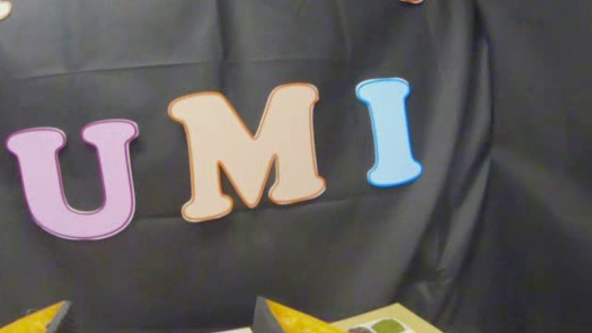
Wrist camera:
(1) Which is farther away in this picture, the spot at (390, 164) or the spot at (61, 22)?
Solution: spot at (390, 164)
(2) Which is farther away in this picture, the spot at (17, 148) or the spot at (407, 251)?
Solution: spot at (407, 251)
